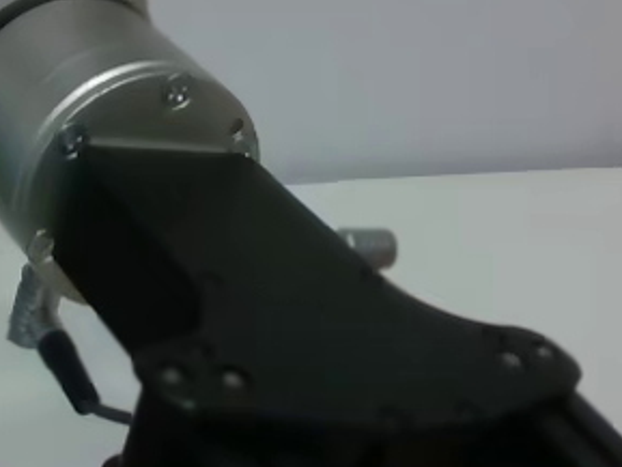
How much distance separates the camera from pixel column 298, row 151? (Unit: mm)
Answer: 803 mm.
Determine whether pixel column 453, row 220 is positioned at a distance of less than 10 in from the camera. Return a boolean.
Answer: False
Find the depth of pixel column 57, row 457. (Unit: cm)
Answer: Roughly 52.8 cm from the viewpoint.
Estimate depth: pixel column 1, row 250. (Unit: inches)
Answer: 27.4 in from the camera.
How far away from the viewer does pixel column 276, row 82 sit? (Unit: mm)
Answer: I'd estimate 778 mm.
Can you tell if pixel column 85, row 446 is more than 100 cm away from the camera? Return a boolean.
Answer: False
